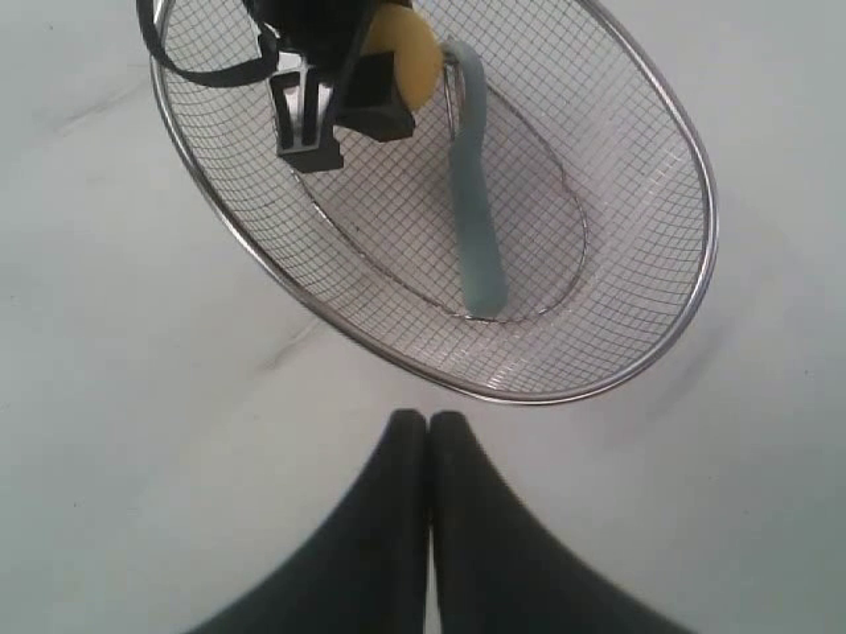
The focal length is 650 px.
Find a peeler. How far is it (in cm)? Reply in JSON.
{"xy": [473, 198], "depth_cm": 36.6}
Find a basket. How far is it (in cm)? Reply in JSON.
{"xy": [660, 132], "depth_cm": 34.1}
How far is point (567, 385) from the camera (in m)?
0.311
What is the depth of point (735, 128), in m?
0.397
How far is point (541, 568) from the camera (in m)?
0.070
